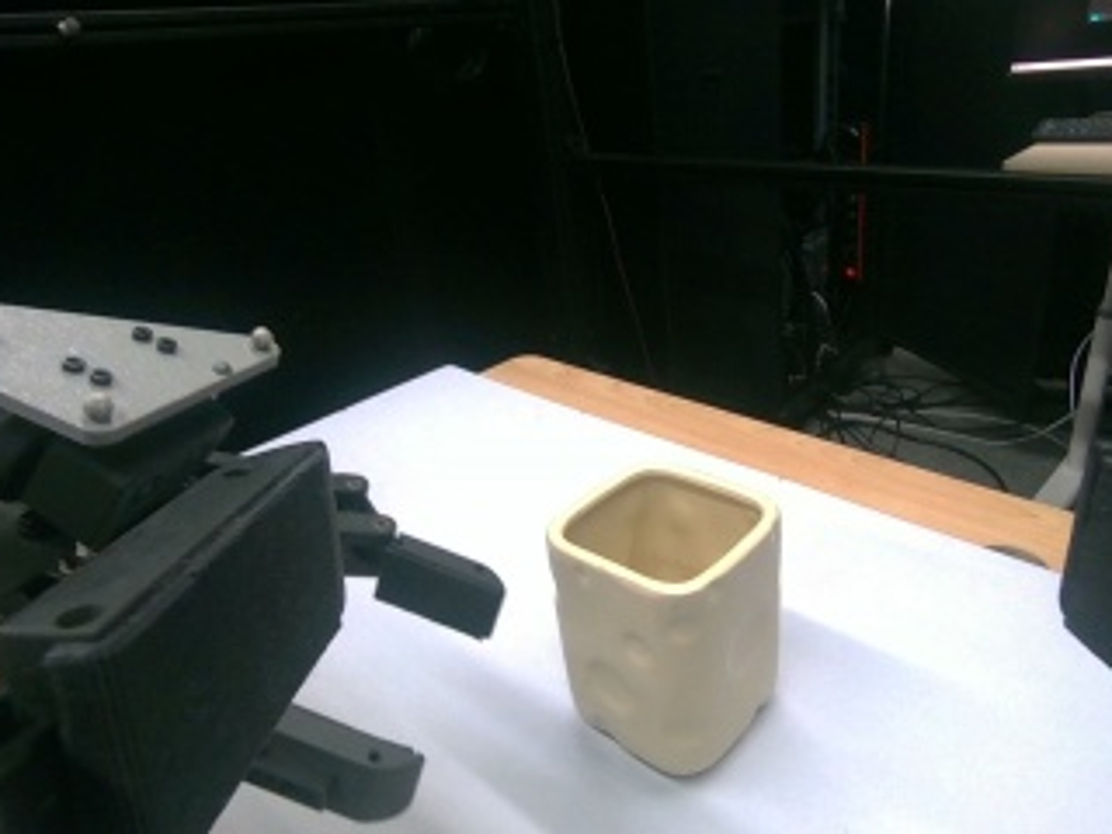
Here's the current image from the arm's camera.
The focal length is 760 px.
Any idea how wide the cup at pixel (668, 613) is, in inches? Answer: 3.7 inches.
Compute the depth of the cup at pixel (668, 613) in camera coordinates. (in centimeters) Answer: 28.0 centimeters.
